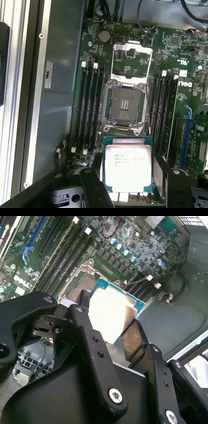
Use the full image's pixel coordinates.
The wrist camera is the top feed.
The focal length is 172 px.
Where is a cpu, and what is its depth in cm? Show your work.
Pixel: (127, 166)
Endpoints: (127, 191), (127, 137)
Size in the image = 191 − 137 = 54 px
Real size ≈ 5.0 cm
Distance from the camera = focal length × real size / size in the image = 172 × 5.0 / 54 = 15.9 cm
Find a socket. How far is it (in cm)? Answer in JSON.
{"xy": [125, 106], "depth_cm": 30.1}
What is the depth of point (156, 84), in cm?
29.6
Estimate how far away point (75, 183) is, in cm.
10.5
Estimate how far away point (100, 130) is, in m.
0.306
